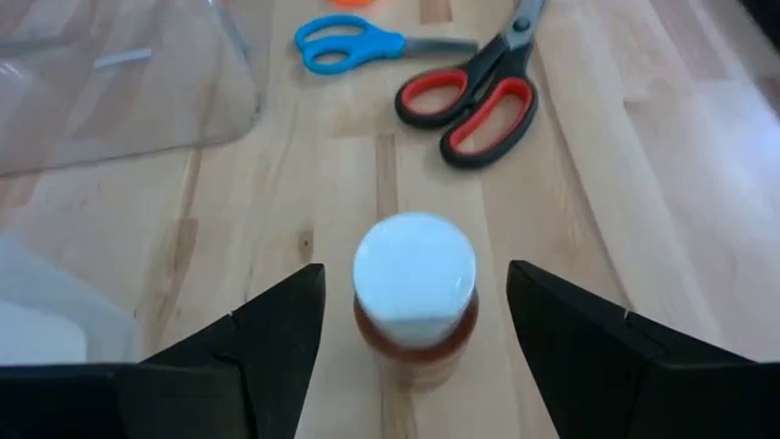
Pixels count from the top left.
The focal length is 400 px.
The end effector points straight at the small brownish paint bottle after shifting 0.4 centimeters left and 1.7 centimeters up.
The small brownish paint bottle lies at roughly 8.7 centimeters from the camera.
